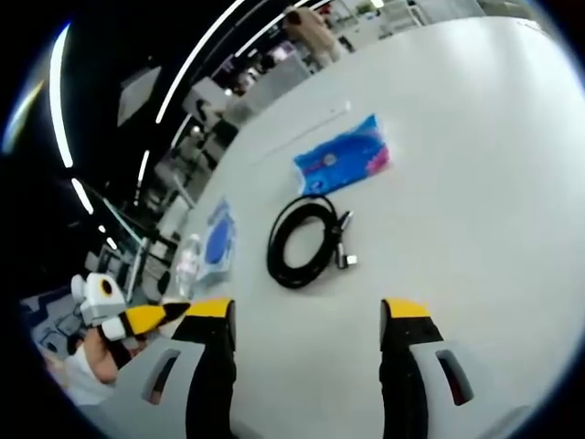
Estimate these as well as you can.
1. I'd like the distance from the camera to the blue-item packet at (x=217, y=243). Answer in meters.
0.38 meters
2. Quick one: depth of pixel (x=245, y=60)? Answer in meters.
2.51 meters
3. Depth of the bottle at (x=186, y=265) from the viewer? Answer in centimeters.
37 centimeters
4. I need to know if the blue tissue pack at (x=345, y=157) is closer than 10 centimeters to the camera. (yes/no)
No
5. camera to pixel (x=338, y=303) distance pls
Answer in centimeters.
16 centimeters
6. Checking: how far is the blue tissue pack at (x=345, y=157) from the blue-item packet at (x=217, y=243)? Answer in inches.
12 inches
